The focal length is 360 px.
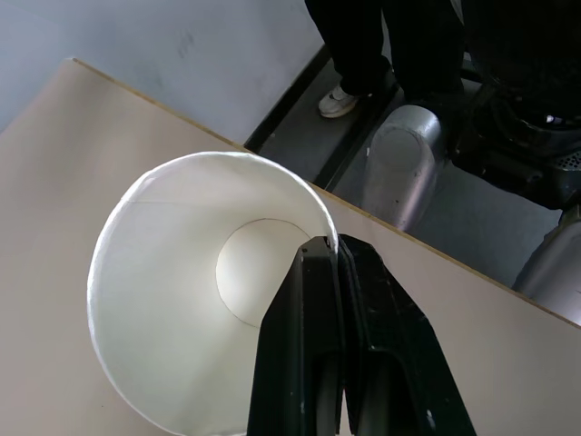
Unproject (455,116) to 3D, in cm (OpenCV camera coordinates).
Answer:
(17.7, -11.3, 38.7)

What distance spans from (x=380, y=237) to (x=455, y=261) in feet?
0.19

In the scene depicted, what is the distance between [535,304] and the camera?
9.63 inches

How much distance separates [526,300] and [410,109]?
0.24m

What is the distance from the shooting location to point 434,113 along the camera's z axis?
399 mm

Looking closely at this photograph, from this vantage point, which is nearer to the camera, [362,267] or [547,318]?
[362,267]

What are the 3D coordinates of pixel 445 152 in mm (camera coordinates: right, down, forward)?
(175, -78, 407)

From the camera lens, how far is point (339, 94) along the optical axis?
3.966 feet

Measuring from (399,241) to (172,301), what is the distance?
0.20m

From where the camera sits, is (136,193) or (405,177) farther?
(405,177)

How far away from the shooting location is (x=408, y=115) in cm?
40.5

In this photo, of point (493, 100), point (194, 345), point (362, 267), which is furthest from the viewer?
point (493, 100)

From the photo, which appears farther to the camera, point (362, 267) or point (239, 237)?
point (239, 237)

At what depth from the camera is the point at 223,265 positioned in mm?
155

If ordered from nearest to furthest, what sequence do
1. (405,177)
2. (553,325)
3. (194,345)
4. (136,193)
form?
(136,193) < (194,345) < (553,325) < (405,177)

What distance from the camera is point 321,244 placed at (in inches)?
3.42

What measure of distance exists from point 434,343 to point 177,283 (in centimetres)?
10.0

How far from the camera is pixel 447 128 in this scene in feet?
1.30

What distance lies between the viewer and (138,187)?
0.10 meters

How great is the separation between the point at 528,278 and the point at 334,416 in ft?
1.52

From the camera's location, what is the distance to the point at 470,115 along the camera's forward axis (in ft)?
1.16

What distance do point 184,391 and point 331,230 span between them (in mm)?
62

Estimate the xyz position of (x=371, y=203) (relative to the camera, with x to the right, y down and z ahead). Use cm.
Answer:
(10.5, -2.2, 47.5)
